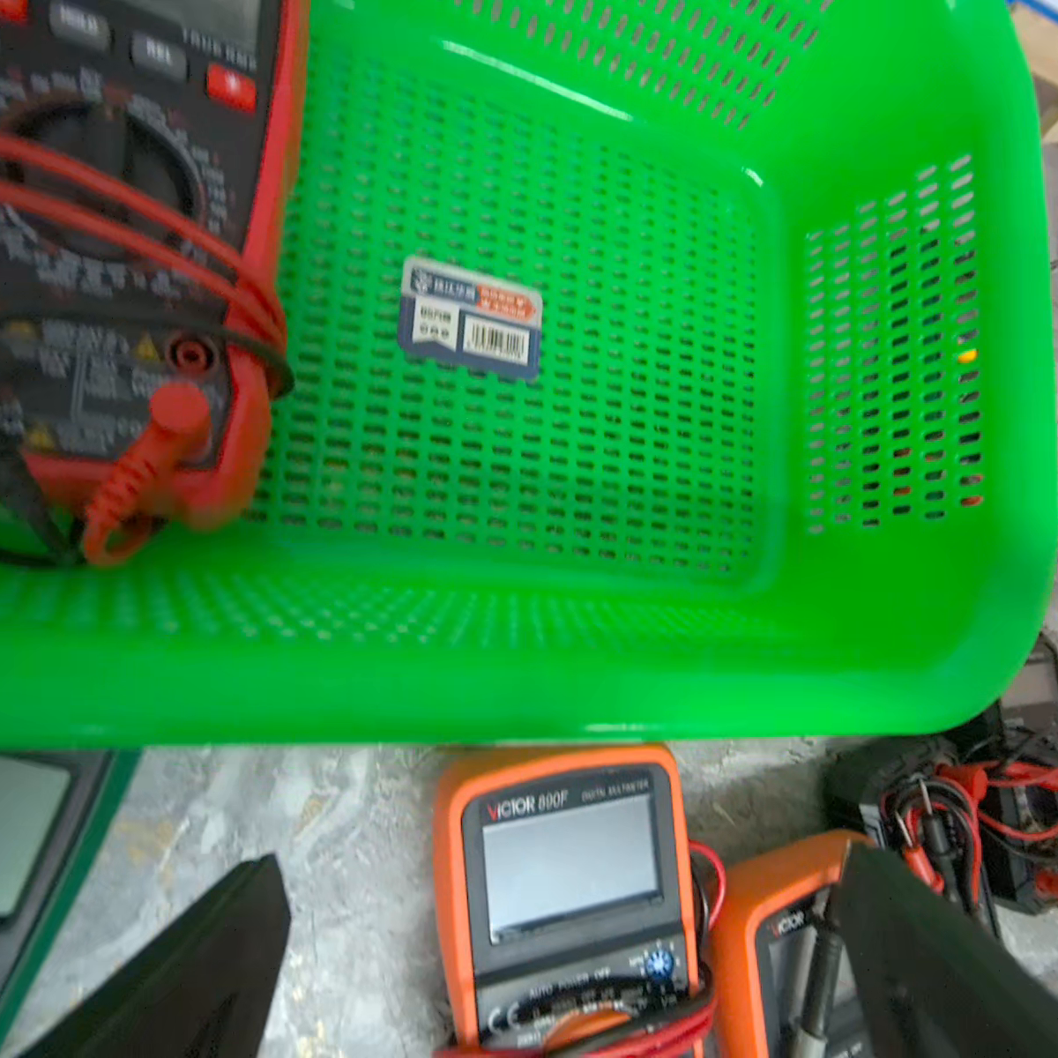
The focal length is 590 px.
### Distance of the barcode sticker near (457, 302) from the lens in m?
about 0.221 m

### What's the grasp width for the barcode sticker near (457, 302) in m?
about 0.035 m

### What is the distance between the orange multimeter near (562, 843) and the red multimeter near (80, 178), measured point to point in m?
about 0.199 m

